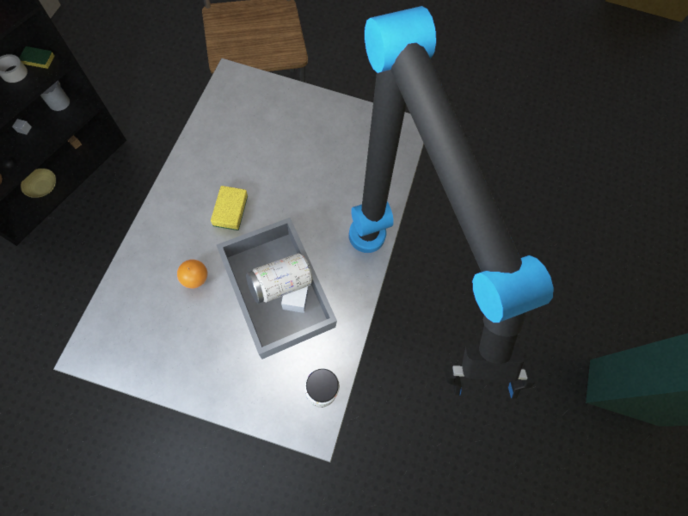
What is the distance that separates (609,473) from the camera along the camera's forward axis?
194.8 cm

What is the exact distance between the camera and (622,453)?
77.98 inches

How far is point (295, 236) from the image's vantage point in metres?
1.176

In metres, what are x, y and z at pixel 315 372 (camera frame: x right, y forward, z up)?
(-0.062, 0.987, -0.248)

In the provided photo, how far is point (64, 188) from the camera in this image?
88.38 inches

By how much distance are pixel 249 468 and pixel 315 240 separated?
1.132 metres

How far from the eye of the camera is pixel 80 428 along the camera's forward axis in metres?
1.877

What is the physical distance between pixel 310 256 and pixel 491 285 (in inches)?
26.14

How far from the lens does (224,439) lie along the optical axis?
1.898 metres

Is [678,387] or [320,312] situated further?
[678,387]

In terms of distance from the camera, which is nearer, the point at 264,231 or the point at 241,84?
the point at 264,231

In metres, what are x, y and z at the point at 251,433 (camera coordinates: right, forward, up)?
(-0.216, 1.069, -0.411)

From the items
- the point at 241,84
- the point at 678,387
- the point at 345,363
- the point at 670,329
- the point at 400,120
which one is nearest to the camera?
the point at 400,120

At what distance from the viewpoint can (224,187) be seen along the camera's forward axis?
4.133 ft

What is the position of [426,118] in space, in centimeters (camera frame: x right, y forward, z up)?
(12.2, 67.2, 20.5)

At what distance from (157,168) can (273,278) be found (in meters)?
1.586

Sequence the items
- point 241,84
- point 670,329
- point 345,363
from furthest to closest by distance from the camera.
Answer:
point 670,329
point 241,84
point 345,363

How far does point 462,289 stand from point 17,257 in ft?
6.850

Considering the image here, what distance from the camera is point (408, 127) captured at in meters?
1.413

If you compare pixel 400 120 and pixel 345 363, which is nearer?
pixel 400 120

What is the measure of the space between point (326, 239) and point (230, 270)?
0.908 feet

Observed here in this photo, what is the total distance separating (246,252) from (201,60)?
6.061 feet

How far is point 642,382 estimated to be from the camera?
67.55 inches
